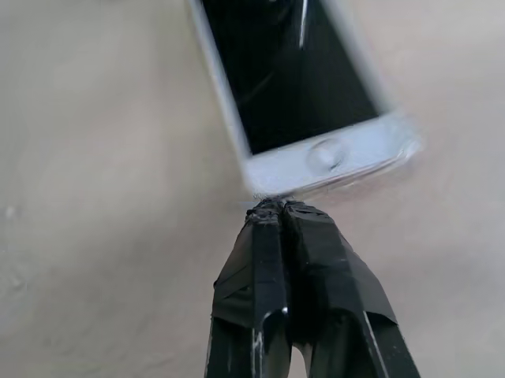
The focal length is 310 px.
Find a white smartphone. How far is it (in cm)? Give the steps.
Location: (304, 134)
Opposite edges: (221, 105), (367, 58)
Size in the image = √((367 − 221)² + (105 − 58)²) = 153 px
Actual size ≈ 5.8 cm
Depth = focal length × actual size ÷ size in the image = 310 × 5.8 ÷ 153 = 11.8 cm
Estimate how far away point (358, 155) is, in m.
0.103
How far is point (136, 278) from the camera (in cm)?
10.7
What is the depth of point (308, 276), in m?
0.063
